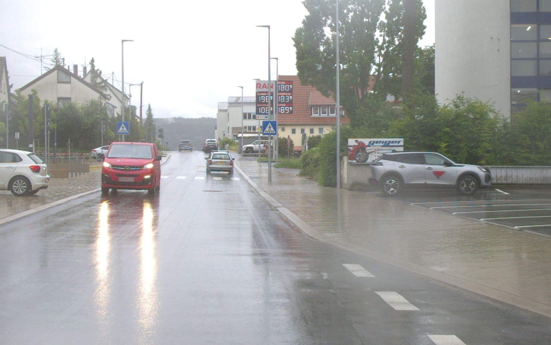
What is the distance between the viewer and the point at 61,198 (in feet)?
96.4

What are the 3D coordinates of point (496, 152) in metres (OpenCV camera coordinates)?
(8.73, -0.78, 40.87)

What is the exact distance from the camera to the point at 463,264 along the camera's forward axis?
47.7 ft

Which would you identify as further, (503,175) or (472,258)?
(503,175)

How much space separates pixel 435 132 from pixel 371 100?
13.2m

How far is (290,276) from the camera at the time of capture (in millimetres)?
52978

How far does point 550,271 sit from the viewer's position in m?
13.3

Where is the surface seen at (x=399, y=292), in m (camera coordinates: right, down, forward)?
(1.41, 1.35, 11.76)

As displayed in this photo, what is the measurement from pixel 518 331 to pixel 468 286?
3.20 metres

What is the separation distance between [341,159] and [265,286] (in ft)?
36.5

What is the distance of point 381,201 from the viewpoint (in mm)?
41277

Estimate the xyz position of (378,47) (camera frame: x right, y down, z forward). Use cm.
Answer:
(563, -676, 5648)

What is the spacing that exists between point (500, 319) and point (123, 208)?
27.3 metres

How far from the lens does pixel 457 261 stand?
15.1 meters

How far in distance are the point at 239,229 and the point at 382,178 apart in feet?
60.2

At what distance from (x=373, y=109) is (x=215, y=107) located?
9474mm

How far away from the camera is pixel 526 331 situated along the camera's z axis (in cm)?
918

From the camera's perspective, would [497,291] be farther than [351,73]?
No

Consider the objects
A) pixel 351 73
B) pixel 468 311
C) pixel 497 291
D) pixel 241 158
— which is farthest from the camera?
pixel 241 158

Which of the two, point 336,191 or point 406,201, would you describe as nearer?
point 406,201

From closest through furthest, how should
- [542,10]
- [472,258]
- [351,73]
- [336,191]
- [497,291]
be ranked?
[497,291], [472,258], [336,191], [542,10], [351,73]

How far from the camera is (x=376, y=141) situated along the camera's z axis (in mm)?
41123

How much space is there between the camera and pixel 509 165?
4066cm
